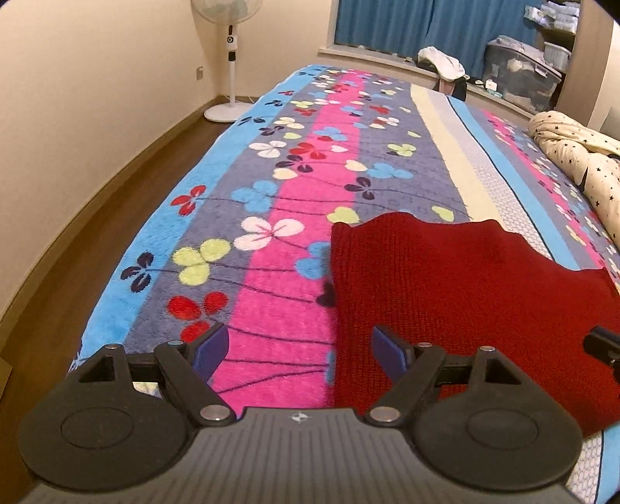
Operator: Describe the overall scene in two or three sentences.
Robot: A bedroom is seen with a bed under a colourful striped, floral cover, and a red knitted item lies on top of it. A white fan stands on the floor near the far wall, and blue curtains hang behind a ledge holding some containers. Dark gripper parts fill the bottom of the view.
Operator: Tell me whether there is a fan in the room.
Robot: Yes, there is.
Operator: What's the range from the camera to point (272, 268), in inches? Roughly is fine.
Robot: 12 inches
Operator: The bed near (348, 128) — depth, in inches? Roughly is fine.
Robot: 25 inches
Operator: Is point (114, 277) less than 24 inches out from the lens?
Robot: yep
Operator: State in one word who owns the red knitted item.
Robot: Unknown
